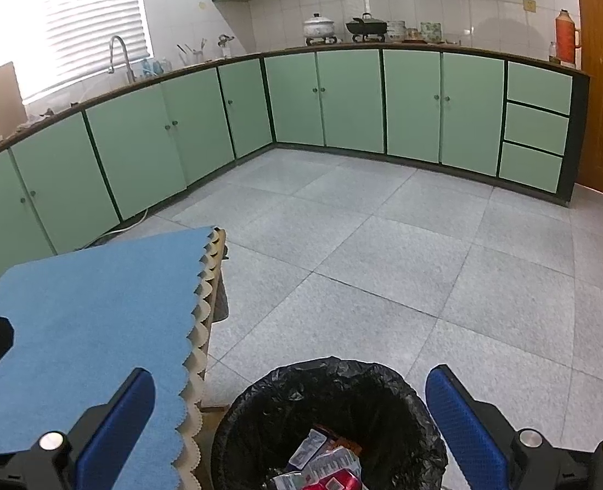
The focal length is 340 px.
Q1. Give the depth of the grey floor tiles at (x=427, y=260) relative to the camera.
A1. 125.8 cm

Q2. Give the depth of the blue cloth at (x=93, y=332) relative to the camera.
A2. 38.2 cm

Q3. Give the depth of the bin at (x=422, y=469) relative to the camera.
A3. 37.4 cm

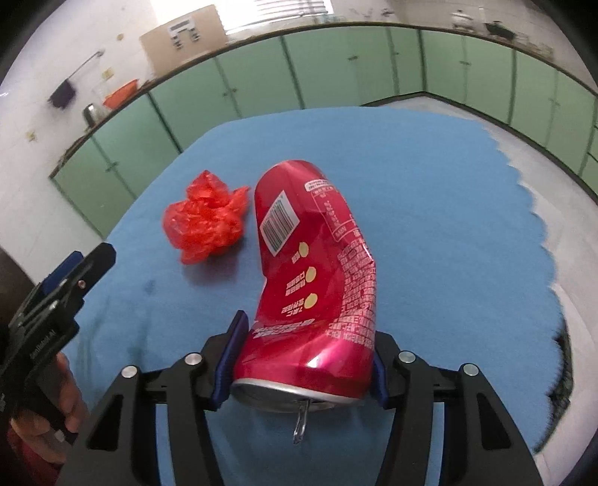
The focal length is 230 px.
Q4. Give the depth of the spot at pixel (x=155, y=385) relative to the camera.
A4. 6.1 cm

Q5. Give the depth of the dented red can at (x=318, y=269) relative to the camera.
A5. 10.8 cm

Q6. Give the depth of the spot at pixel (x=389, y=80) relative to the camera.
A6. 143.6 cm

